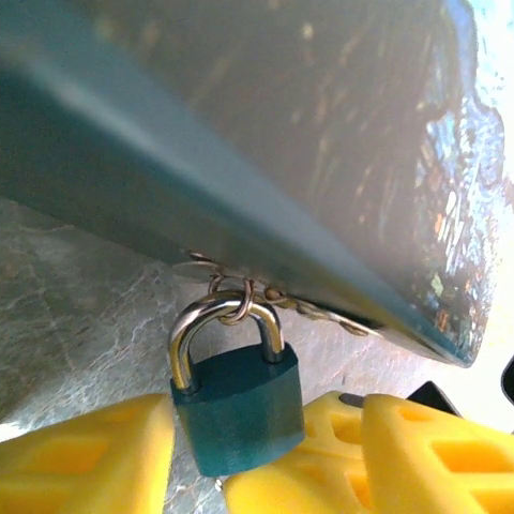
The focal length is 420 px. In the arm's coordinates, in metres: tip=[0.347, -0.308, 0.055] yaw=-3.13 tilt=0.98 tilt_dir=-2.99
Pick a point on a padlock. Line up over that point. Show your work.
Padlock: at (239, 396)
Spot straight below the gripper: (140, 357)
Error right in the picture ~ -0.009 m (measured parallel to the ground, though from here the point appears right of the landing spot)
Error up in the picture ~ 0.010 m (measured parallel to the ground, though from here the point appears below the landing spot)
Picture right, in the arm's axes = (cos(yaw), sin(yaw)) = (cos(-3.13), sin(-3.13)) = (-1.000, -0.012)
Picture up, in the arm's axes = (-sin(yaw), cos(yaw)) = (0.012, -1.000)
Move = error right * picture right + error up * picture up = -0.009 * (-1.000, -0.012) + 0.010 * (0.012, -1.000) = (0.009, -0.010) m
Goal = tip + move = (0.347, -0.308) + (0.009, -0.010) = (0.356, -0.318) m
Distance to move = sqrt(0.009**2 + (-0.010)**2) = 0.013 m
Already lined up (within 0.02 m)? 0.013 < 0.02, so yes
